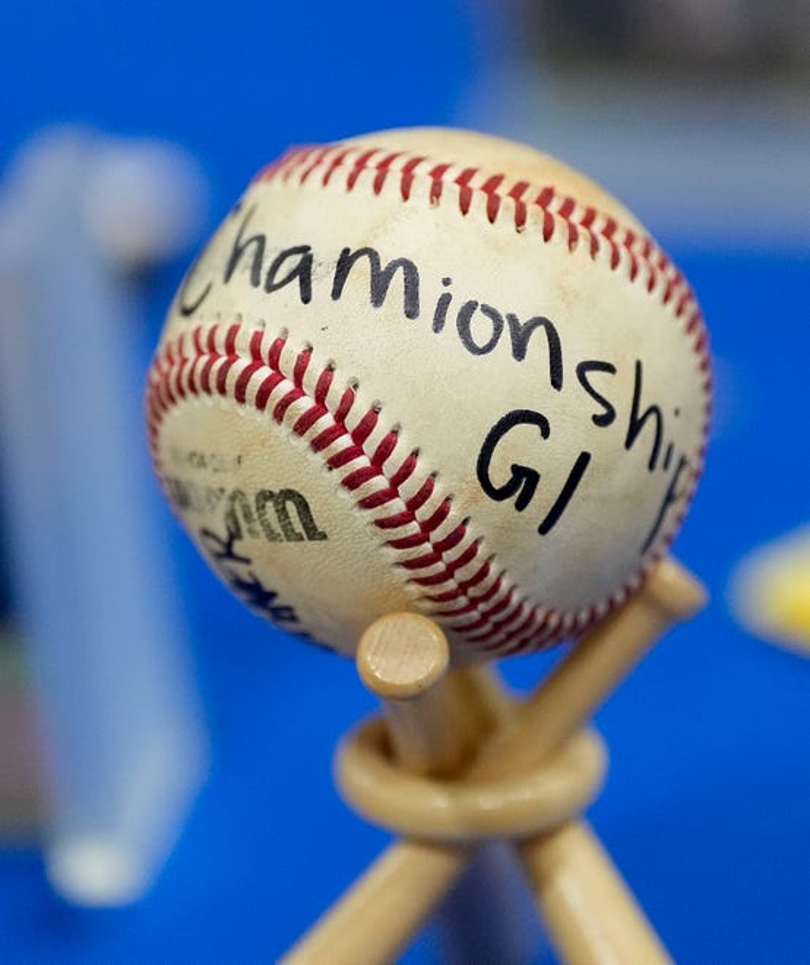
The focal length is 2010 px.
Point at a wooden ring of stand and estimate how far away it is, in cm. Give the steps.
Position in the image: (468, 797)
Edge pixels: (339, 785), (597, 791)
Span in pixels = √((597 − 339)² + (791 − 785)²) = 258 px
True span ≈ 3.6 cm
Distance = focal length × true span ÷ span in pixels = 2010 × 3.6 ÷ 258 = 28.0 cm
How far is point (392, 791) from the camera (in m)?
0.285
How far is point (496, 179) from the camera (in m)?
0.262
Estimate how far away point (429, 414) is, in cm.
25.2
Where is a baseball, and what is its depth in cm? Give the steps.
Position in the image: (429, 392)
Edge pixels: (152, 366), (705, 423)
Span in pixels = √((705 − 152)² + (423 − 366)²) = 556 px
True span ≈ 7.2 cm
Distance = focal length × true span ÷ span in pixels = 2010 × 7.2 ÷ 556 = 26.0 cm
